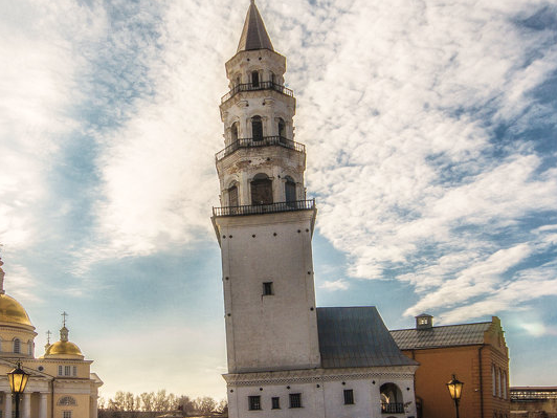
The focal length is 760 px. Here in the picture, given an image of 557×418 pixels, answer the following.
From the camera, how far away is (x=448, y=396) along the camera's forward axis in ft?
169

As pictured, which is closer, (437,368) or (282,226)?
(282,226)

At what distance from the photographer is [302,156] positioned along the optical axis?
46113 millimetres

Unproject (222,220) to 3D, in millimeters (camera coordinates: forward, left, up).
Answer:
(43692, 3289, -658)

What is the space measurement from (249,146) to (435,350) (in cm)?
2040

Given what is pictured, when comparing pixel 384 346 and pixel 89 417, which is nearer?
pixel 384 346

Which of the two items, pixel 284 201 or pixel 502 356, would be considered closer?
pixel 284 201

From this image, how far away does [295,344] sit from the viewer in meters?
42.4

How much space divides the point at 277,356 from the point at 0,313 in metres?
41.6

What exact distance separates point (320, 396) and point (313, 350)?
2.41 metres

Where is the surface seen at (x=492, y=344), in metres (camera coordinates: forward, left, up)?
(54.74, -14.64, -9.24)

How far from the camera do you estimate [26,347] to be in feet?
246

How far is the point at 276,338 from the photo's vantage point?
42.5m

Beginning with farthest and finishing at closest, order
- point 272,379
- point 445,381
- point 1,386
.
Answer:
point 1,386, point 445,381, point 272,379

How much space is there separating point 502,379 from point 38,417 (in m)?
42.6

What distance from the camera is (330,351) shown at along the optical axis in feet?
144

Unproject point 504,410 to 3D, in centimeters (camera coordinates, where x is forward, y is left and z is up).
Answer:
(5734, -1602, -1431)

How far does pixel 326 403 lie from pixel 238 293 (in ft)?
24.5

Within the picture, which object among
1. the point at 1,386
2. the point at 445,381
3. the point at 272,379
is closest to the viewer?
the point at 272,379

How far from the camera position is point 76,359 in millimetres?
77590

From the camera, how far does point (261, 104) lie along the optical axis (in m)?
45.5

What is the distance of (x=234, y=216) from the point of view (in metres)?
43.5

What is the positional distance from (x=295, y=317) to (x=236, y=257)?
4721mm
